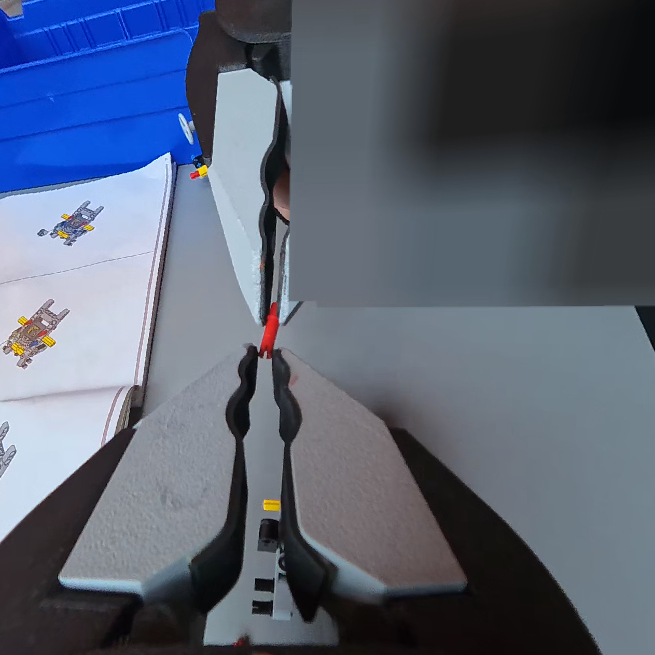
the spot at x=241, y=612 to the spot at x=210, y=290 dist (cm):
20.3
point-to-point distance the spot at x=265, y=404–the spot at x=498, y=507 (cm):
12.1
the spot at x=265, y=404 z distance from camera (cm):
22.5
